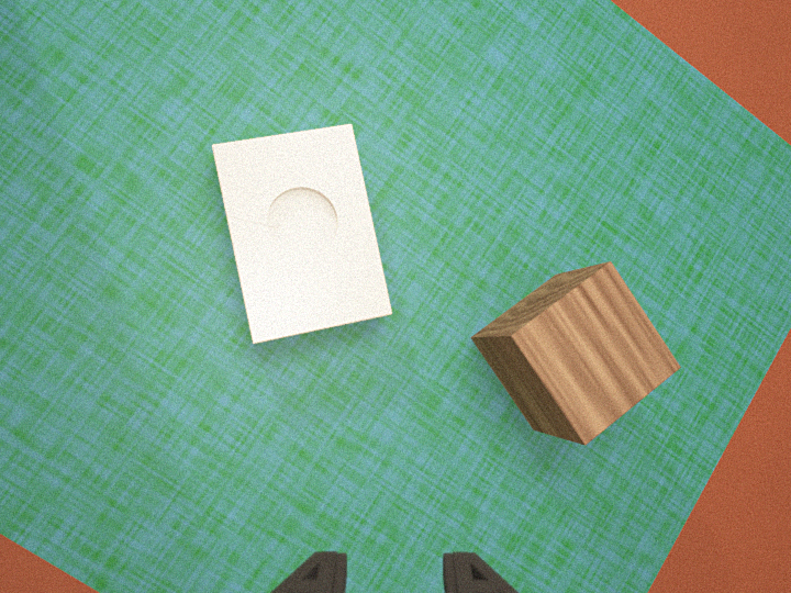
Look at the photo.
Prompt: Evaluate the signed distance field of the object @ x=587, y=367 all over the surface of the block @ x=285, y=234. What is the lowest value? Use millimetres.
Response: 43mm

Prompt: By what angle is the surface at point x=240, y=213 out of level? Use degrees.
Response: 0 deg

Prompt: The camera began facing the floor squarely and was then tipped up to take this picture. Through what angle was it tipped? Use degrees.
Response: 12 deg

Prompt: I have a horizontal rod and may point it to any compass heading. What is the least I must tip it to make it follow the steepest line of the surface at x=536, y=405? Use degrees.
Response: 90 deg

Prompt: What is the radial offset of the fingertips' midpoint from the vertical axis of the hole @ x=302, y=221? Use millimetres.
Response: 98mm

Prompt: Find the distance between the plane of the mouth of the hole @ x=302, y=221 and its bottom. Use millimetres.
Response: 5mm

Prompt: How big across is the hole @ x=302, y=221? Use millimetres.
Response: 30mm

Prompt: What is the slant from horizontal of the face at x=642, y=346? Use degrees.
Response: 0 deg

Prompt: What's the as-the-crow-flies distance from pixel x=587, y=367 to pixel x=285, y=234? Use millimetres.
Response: 136mm

